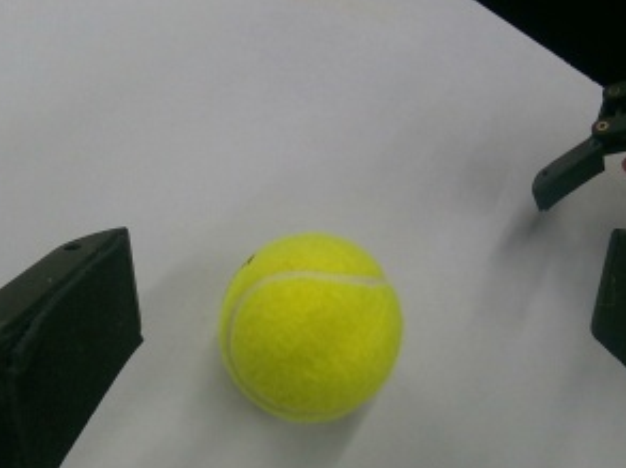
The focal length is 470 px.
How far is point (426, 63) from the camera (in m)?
0.329
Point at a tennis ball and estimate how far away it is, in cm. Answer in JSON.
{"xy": [310, 310], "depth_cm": 14.0}
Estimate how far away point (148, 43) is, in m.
0.260
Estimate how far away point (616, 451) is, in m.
0.223
